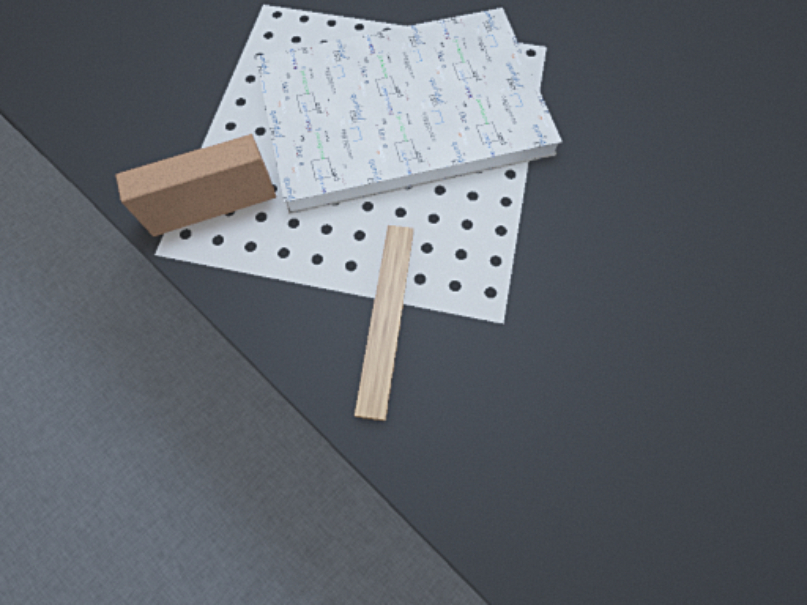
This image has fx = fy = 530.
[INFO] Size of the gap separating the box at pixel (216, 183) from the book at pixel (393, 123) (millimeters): 7 mm
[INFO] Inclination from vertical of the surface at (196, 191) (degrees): 0 degrees
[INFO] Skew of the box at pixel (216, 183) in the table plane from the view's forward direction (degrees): 71 degrees
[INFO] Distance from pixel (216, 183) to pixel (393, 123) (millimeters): 160 mm
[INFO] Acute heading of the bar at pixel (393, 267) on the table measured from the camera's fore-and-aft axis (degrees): 10 degrees
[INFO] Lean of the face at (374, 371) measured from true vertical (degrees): 90 degrees
